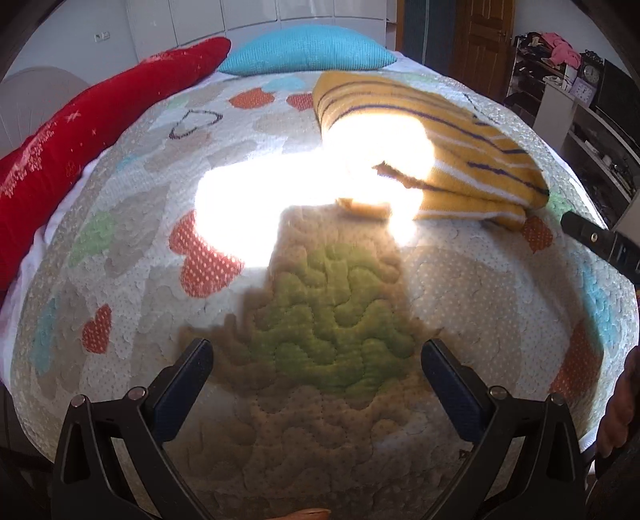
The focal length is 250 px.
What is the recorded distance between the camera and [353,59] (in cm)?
42.6

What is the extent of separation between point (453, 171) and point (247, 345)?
16.8cm

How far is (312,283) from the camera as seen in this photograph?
15.0 cm

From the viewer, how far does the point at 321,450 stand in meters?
0.099

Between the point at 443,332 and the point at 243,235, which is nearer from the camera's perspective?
the point at 443,332

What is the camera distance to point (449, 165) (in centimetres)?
13.5

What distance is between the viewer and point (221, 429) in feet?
0.344

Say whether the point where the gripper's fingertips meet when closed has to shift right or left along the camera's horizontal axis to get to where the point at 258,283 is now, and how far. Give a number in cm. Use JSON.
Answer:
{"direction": "left", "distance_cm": 3.7}

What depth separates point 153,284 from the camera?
159 mm

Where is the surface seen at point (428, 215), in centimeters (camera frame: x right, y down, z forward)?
(8.2, -3.9, 16.7)

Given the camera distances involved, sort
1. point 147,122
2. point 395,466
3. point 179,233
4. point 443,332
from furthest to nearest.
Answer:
point 147,122
point 179,233
point 443,332
point 395,466

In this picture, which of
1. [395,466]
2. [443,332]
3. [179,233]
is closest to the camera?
[395,466]

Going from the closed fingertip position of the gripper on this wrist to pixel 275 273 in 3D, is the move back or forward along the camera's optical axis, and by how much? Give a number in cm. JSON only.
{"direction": "forward", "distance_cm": 2.5}

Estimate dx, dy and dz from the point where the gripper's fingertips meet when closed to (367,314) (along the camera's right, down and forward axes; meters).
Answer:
(0.029, -0.008, 0.006)

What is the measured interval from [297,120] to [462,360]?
0.327m

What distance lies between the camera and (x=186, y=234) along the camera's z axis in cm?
18.5

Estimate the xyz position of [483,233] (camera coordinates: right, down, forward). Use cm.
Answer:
(13.5, -2.7, 16.6)

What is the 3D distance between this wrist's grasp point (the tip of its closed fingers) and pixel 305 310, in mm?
15

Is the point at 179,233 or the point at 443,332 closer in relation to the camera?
the point at 443,332

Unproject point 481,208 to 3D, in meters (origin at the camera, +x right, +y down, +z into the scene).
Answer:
(0.124, -0.045, 0.152)

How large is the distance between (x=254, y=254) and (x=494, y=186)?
185 millimetres

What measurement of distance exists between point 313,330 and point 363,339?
28 mm

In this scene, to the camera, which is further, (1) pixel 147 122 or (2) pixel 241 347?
(1) pixel 147 122

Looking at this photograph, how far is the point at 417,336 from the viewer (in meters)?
0.128

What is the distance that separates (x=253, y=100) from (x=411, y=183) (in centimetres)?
38.3

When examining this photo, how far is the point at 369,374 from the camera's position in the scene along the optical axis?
0.118 metres

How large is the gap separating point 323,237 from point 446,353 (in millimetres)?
111
